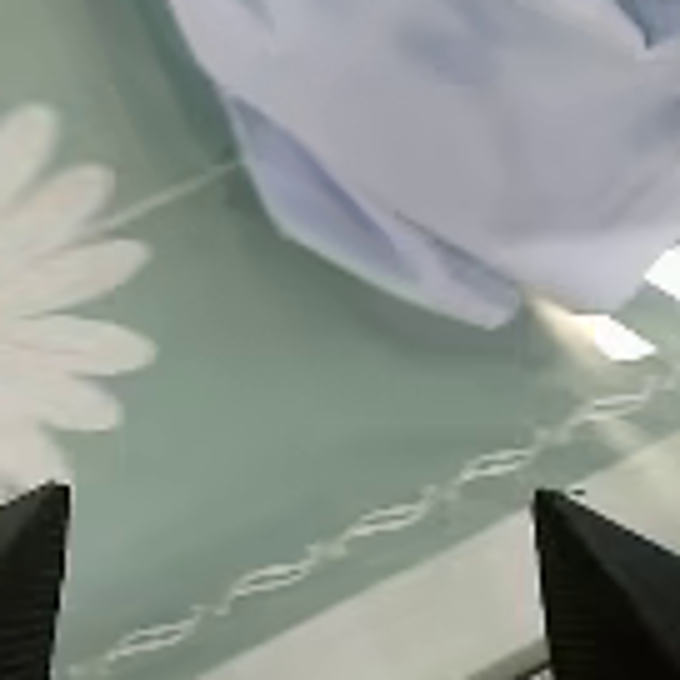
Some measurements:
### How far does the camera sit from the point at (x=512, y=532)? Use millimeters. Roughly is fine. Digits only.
353

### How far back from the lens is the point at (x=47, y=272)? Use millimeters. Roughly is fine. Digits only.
282

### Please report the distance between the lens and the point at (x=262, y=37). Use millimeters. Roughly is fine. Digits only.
281

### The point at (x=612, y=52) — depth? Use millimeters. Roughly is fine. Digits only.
310

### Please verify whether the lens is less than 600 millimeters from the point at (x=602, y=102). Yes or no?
yes

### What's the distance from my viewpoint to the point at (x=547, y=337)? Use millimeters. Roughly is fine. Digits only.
333

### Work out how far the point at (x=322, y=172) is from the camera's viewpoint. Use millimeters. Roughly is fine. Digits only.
295

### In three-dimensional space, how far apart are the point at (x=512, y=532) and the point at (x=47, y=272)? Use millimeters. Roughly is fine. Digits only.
157

